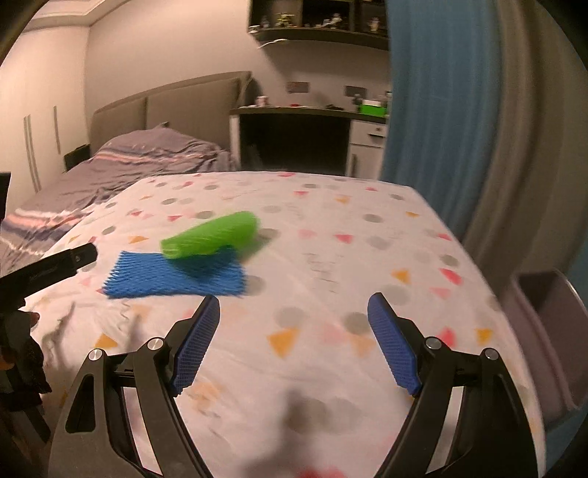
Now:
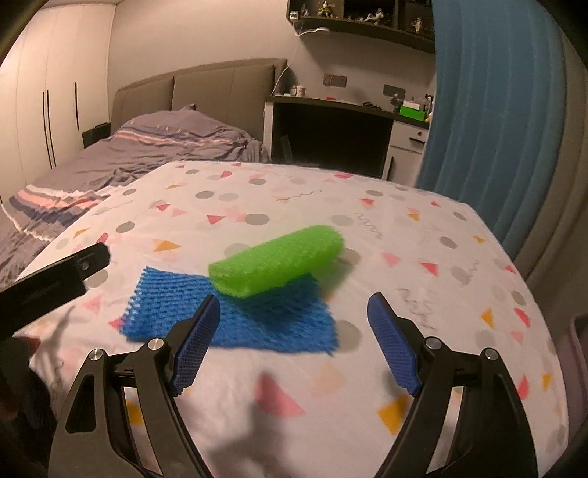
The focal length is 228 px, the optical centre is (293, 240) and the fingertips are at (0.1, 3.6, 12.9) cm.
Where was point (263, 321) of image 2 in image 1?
[193, 275]
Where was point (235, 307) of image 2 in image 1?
[176, 269]
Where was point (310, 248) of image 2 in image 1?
[227, 226]
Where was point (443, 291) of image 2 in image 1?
[352, 255]
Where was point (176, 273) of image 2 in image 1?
[142, 253]
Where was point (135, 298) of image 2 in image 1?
[114, 270]
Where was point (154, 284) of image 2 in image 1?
[127, 260]
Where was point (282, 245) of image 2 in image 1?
[208, 226]
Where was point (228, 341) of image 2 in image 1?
[169, 289]
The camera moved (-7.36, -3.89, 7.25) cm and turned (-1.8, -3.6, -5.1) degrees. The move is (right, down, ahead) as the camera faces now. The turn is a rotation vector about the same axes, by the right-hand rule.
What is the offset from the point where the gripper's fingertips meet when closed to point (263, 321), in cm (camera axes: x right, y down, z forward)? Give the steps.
Same point in image 1: (193, 275)
Lens distortion: small
Corrected for the turn = (193, 275) rotated by (1.8, 3.6, 5.1) degrees = (208, 259)
Shift in y = 259 − 321 = -62 px
Pixels from centre = 259 − 240 = 19 px
Depth = (focal length × move down − pixels from centre × move ahead) ÷ shift = (228 × (-3.89) − 19 × 7.25) ÷ (-62) = (-886.92 − 137.75) ÷ (-62) = -1024.67 ÷ (-62) = 16.5 cm
Right of the camera ≈ -2.3 cm
Down from the camera ≈ 6.1 cm
From the fingertips = (right, down, depth) − fingertips = (-2.3, 6.1, 16.5) − (0.1, 3.6, 12.9) = (-2.4, 2.5, 3.6) cm
Between the fingers? no
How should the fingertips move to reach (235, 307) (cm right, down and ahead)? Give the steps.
Same point in image 1: (176, 269)
Lens distortion: large, but it mostly cancels out here
Corrected for the turn = (176, 269) rotated by (1.8, 3.6, 5.1) degrees = (192, 251)
Shift in y = 251 − 307 = -56 px
Pixels from centre = 251 − 240 = 11 px
Depth = (focal length × move down − pixels from centre × move ahead) ÷ shift = (228 × (-3.89) − 11 × 7.25) ÷ (-56) = (-886.92 − 79.75) ÷ (-56) = -966.67 ÷ (-56) = 17.3 cm
Right of the camera ≈ -4.7 cm
Down from the camera ≈ 5.4 cm
From the fingertips = (right, down, depth) − fingertips = (-4.7, 5.4, 17.3) − (0.1, 3.6, 12.9) = (-4.8, 1.8, 4.4) cm
Between the fingers? no
